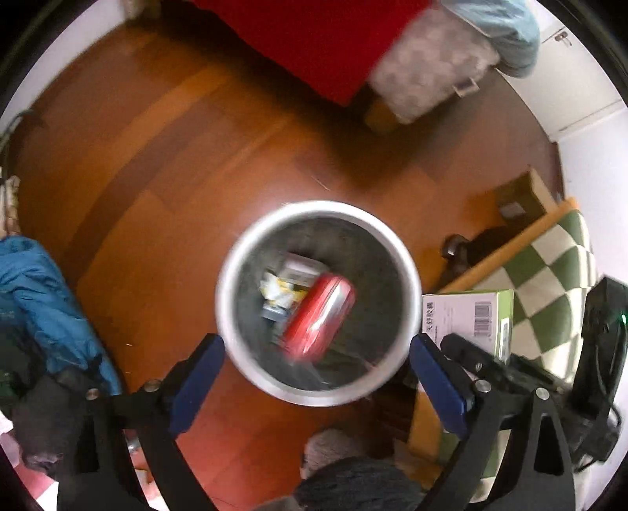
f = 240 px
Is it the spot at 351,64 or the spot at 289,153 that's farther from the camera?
the spot at 289,153
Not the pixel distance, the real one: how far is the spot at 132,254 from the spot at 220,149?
33.0cm
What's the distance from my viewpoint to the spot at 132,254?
43.6cm
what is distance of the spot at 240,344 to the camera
24.4cm
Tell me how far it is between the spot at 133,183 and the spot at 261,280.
43.8cm
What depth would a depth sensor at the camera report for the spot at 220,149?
51.1cm
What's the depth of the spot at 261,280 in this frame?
39.1cm
